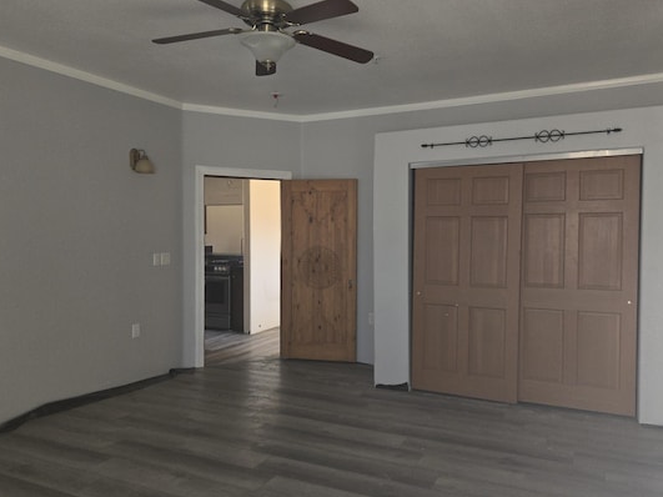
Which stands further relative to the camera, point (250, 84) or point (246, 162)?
point (246, 162)

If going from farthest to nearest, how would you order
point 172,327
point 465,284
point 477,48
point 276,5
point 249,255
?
point 249,255, point 172,327, point 465,284, point 477,48, point 276,5

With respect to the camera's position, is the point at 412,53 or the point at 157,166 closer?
the point at 412,53

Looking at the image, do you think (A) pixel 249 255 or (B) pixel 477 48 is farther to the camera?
(A) pixel 249 255

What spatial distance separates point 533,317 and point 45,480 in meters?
3.65

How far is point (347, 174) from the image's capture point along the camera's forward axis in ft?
18.7

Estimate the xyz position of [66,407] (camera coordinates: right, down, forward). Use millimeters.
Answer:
(-2137, 1288, 4238)

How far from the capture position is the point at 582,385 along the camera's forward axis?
4077mm

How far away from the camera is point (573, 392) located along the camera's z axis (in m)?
4.11

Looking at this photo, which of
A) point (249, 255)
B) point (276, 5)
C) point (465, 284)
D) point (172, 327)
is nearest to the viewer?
point (276, 5)

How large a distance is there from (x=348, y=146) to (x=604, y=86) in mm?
2546

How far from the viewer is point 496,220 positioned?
14.2ft

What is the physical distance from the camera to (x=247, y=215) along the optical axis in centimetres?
732

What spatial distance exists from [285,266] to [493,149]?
264 centimetres

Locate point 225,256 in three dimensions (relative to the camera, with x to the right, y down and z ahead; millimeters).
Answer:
(-1521, 117, 7465)

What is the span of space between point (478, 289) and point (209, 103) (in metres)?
3.25

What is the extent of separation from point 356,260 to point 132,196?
2338 millimetres

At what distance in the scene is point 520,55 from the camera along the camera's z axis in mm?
3752

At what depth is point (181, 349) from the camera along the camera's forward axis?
5.41 m

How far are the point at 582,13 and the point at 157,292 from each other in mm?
4242

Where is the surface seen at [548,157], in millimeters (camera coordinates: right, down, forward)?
(1758, -732, 4114)

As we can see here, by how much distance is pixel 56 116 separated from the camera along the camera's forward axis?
416cm

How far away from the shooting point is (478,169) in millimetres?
4384
